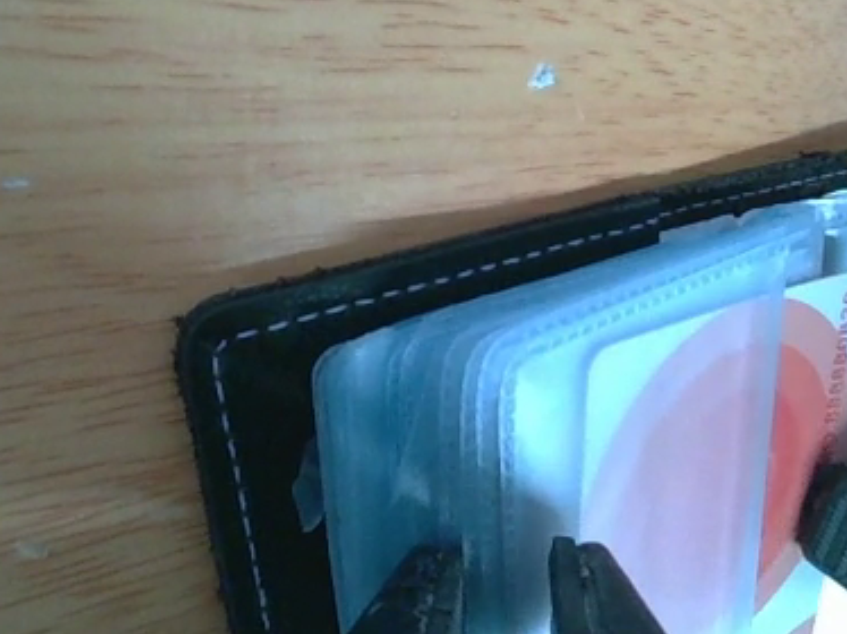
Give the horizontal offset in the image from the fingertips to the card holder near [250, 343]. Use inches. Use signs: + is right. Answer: -0.9
